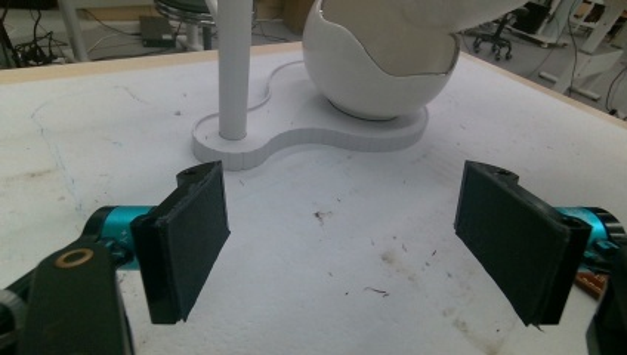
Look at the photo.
Of the white stand near <311, 139> and the upright white post near <232, 67>, the more remote from the camera is the white stand.
Of the point at <156, 17> and the point at <540, 166>, the more remote from the camera is the point at <156, 17>.
Of the point at <167, 216> and the point at <297, 107>, the more remote from the camera is the point at <297, 107>.
The point at <218, 148> sits 8.9 inches from the camera.
The point at <218, 148> and the upright white post near <232, 67> sit about 2.2 inches from each other.
The point at <345, 175> has a depth from the camera of 9.9 inches.
